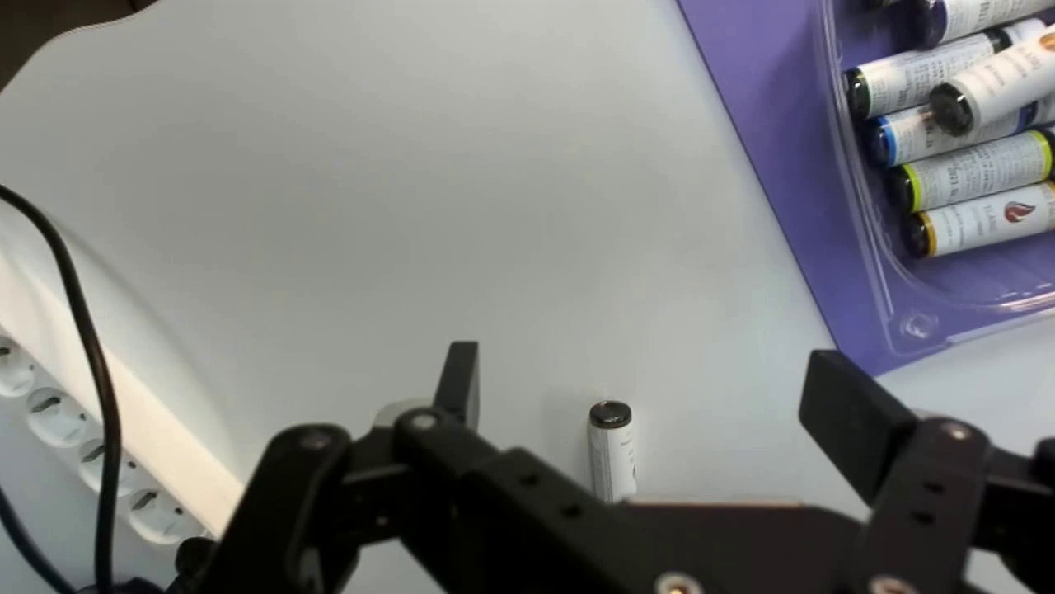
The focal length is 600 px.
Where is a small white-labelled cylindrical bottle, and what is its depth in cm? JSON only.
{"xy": [612, 458], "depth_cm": 33.3}
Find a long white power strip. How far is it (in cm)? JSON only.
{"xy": [157, 437], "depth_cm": 37.7}
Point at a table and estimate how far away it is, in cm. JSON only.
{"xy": [462, 207], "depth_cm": 32.8}
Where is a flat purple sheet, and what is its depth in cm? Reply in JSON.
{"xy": [812, 190], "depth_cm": 30.2}
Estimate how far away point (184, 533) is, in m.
0.373
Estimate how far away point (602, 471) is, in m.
0.340
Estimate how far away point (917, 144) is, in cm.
26.9
